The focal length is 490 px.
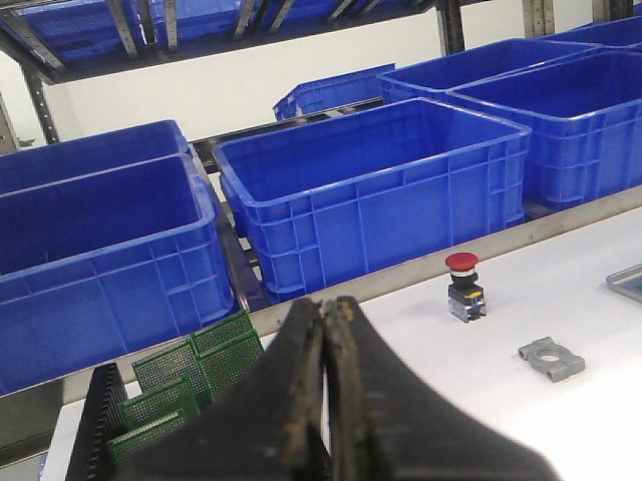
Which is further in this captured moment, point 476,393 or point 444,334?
point 444,334

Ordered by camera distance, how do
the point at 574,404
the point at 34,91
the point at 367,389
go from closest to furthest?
the point at 367,389 → the point at 574,404 → the point at 34,91

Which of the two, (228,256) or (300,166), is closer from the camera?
(228,256)

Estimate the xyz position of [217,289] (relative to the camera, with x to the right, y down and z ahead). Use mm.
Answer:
(-135, 91, 633)

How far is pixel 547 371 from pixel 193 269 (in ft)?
1.331

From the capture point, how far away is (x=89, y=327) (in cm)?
58.9

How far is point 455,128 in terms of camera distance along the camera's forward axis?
2.901ft

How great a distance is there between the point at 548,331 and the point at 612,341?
0.062 meters

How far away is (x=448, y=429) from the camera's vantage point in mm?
65

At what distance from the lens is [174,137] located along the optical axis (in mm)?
1111

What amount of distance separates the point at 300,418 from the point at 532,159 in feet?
2.694

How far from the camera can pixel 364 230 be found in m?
0.674

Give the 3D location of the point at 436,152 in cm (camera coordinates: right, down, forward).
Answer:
(22.5, -12.8, 96.4)

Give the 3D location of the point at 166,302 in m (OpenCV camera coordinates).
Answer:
(-0.193, 0.104, 0.611)

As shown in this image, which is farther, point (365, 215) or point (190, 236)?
point (365, 215)

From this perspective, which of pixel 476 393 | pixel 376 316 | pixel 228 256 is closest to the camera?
pixel 476 393

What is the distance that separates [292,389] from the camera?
0.257 ft

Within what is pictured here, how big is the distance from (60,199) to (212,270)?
36.0 cm

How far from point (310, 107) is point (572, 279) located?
4.741 feet

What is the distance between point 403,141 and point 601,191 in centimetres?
36.1

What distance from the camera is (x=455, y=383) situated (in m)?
0.499

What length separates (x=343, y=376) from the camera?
0.094 meters

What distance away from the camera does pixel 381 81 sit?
124.1cm
